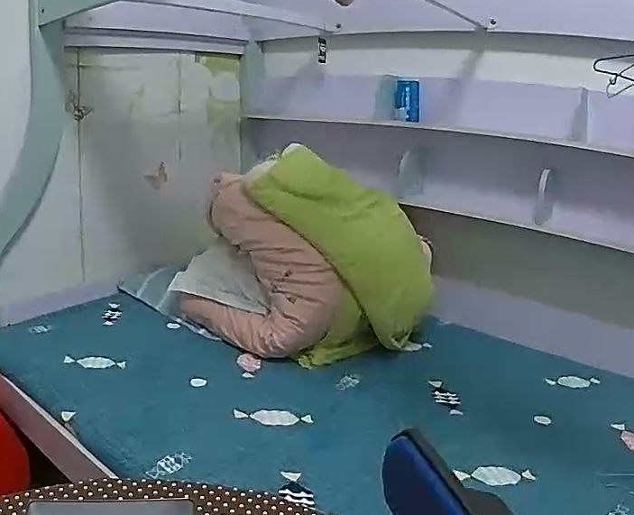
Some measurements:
What's the camera depth reading for point (x=105, y=289)? Tell me briefly.
Answer:
Depth: 1.77 metres.
Which of these is closer to the viewer: point (x=532, y=418) or point (x=156, y=23)? Tell me briefly.
Answer:
Point (x=532, y=418) is nearer the lens.
Which is at less depth: point (x=273, y=306) or point (x=499, y=475)? Tell me briefly.
Answer:
It looks like point (x=499, y=475) is nearer.
Is the separation between point (x=383, y=78) and the camera under 3.3 metres? (Y/N)
Answer:
Y.
Give an estimate of the distance between point (x=156, y=23) and point (x=273, y=306). Tell me briefly.
Answer:
I'd say 1.01 metres.
how far is point (x=532, y=418) from point (x=70, y=350) in real life
Tell me briefly.
Answer:
I'd say 1.22 metres.
Measure point (x=383, y=78) to point (x=105, y=289), straight line. Tell me briefly.
Answer:
Estimated: 1.15 metres.
Is point (x=70, y=350) more distant from the camera than 3.2 metres? (Y/N)
Answer:
N.
